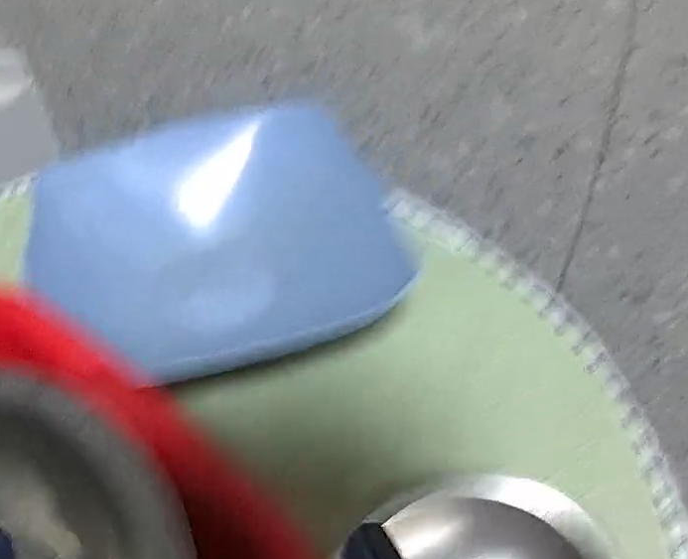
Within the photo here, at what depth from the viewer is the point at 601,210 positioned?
496mm

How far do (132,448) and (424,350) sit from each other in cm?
17.0

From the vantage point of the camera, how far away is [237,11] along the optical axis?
0.517 m

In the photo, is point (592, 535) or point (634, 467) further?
point (634, 467)

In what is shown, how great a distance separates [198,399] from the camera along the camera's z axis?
0.931 feet

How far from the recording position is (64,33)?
0.612 m

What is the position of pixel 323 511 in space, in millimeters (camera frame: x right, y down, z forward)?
(-6, 97, 247)

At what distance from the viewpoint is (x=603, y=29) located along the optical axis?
0.390m

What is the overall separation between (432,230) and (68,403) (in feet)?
0.794

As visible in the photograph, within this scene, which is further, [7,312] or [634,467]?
[634,467]

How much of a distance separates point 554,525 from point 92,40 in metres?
0.639

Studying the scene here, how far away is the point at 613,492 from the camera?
25.5cm

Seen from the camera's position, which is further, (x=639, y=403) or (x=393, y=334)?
(x=639, y=403)

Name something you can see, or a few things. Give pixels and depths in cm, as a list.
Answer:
- red basin (246, 515): 16.6 cm

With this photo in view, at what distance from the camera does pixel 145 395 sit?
192mm

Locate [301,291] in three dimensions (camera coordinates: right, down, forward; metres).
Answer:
(-0.021, 0.006, 0.307)

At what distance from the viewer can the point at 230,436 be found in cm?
27.1

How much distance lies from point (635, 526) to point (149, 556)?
21.7 centimetres
